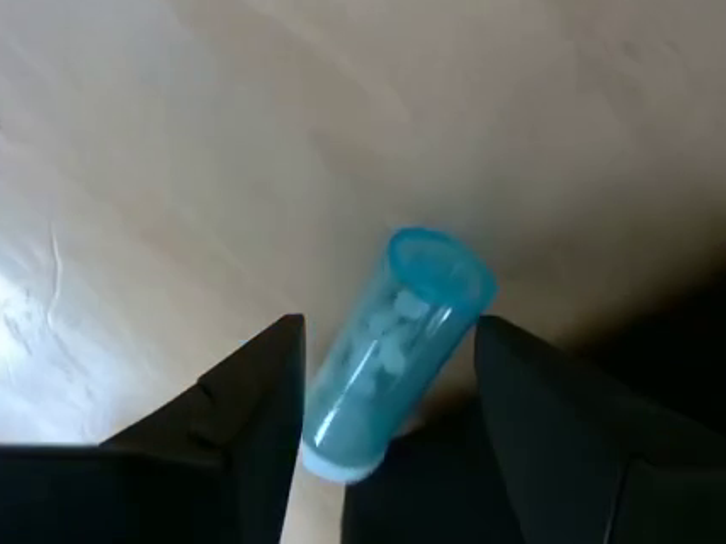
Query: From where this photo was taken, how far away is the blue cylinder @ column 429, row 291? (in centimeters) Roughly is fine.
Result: About 10 centimeters.
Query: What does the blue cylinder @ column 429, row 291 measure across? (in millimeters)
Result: 20 millimeters, roughly.
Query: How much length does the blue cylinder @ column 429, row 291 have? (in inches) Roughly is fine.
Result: Around 2 inches, longest side.
